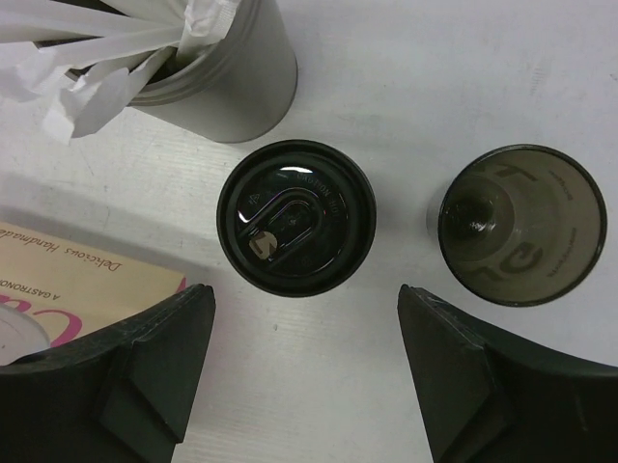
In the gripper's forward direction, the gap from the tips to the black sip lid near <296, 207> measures 5.6 cm.
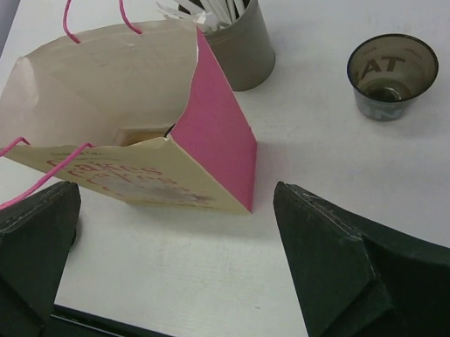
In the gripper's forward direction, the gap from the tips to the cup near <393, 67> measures 26.3 cm.
